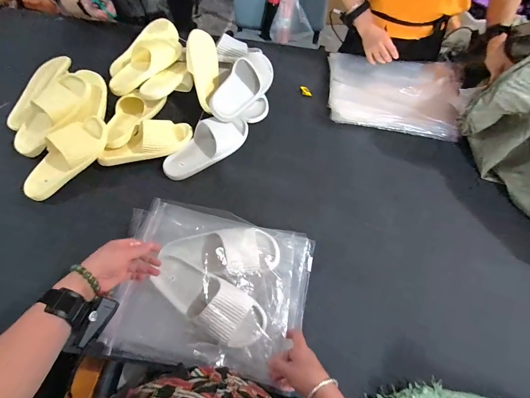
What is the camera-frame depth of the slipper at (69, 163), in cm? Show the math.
Edges: (22, 190), (106, 124)
True size across the view: about 26.7 cm
Size in pixels = sqrt((106 - 22)^2 + (190 - 124)^2) = 107 px
Focal length: about 270 px
Depth = focal length * true size / size in pixels = 270 * 26.7 / 107 = 67.4 cm
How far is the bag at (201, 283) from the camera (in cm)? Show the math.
Edges: (119, 287), (302, 322)
True size across the view: about 39.3 cm
Size in pixels = sqrt((302 - 119)^2 + (322 - 287)^2) = 186 px
Depth = focal length * true size / size in pixels = 270 * 39.3 / 186 = 57.0 cm
